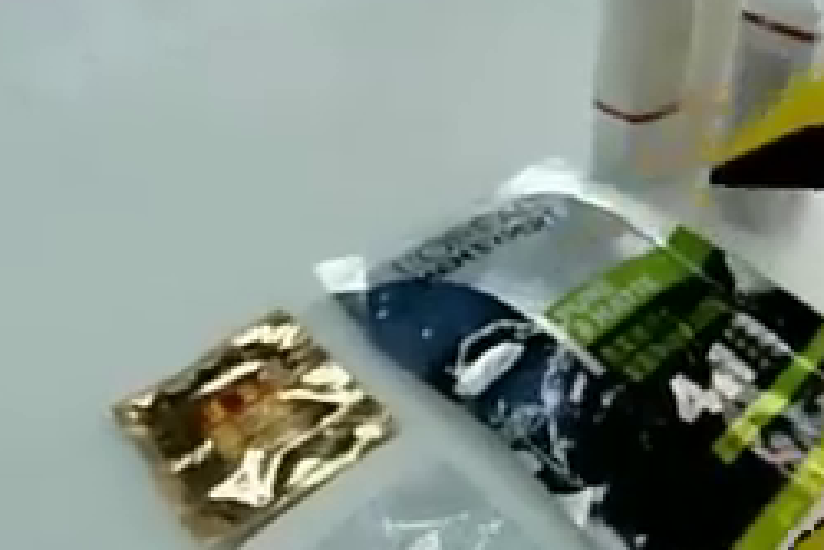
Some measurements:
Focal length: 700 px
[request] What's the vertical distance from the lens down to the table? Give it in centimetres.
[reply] 15.5 cm
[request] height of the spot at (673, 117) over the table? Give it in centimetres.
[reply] 3.4 cm
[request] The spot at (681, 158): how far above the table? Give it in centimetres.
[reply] 1.6 cm
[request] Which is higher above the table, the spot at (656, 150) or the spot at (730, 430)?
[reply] the spot at (656, 150)
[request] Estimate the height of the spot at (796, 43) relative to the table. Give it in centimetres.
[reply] 7.9 cm
